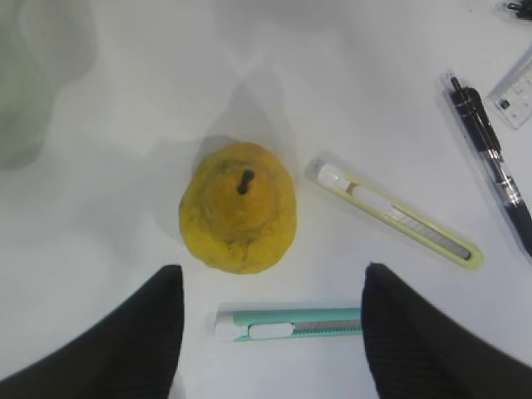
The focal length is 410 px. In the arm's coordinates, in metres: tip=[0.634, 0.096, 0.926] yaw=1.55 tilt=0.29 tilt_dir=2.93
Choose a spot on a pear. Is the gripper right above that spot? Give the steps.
Pear: pixel (238, 209)
Spot straight below the gripper: (262, 234)
Error right in the picture ≈ -0.012 m
Error up in the picture ≈ 0.017 m
Picture right, in the arm's axes = (cos(yaw), sin(yaw)) = (cos(1.55), sin(1.55)) = (0.021, 1.000)
Picture up, in the arm's axes = (-sin(yaw), cos(yaw)) = (-1.000, 0.021)
Move = error right * picture right + error up * picture up = -0.012 * (0.021, 1.000) + 0.017 * (-1.000, 0.021) = (-0.017, -0.012) m
New position = tip + move = (0.634, 0.096) + (-0.017, -0.012) = (0.617, 0.084) m
Distance to move = sqrt((-0.017)^2 + (-0.012)^2) = 0.021 m
Lined up (within 0.02 m)? 0.021 >= 0.02, so no
